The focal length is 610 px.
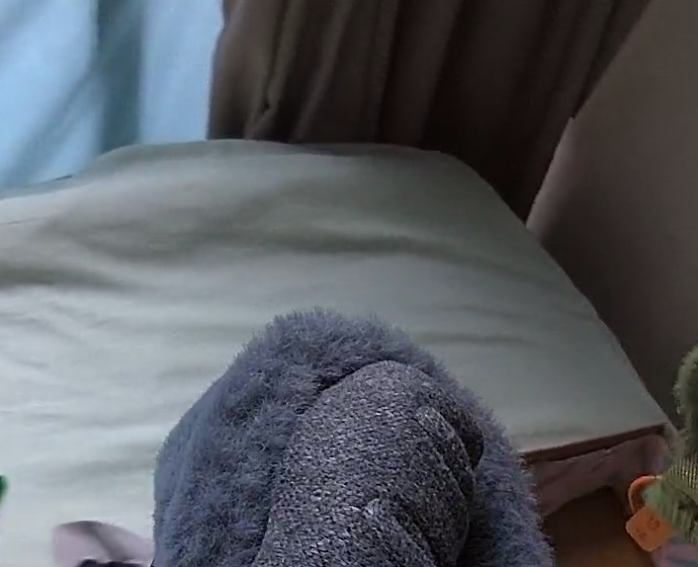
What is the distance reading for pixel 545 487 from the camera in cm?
43.4

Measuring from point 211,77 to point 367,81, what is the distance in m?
0.21

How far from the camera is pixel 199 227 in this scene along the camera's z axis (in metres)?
0.62

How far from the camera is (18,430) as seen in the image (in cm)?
43.8

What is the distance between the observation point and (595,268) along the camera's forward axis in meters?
0.89

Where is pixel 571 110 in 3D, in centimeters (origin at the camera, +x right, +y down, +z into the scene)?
(33.8, -27.3, 86.0)

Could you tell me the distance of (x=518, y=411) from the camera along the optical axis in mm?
562

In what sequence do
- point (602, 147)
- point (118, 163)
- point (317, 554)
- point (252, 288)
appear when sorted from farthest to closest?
point (602, 147)
point (118, 163)
point (252, 288)
point (317, 554)

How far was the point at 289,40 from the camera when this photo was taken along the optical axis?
0.67 m

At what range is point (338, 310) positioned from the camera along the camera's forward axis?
60.5 centimetres

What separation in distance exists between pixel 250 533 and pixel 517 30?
2.984 ft

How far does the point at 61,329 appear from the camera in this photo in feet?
1.71

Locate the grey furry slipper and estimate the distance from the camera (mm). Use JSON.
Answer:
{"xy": [345, 566], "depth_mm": 65}

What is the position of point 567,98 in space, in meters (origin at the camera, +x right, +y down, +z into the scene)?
(0.330, -0.289, 0.852)

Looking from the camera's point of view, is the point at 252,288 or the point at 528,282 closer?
the point at 252,288

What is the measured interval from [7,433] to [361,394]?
45.8 cm

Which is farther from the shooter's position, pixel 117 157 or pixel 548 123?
pixel 548 123

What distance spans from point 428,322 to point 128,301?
0.30m
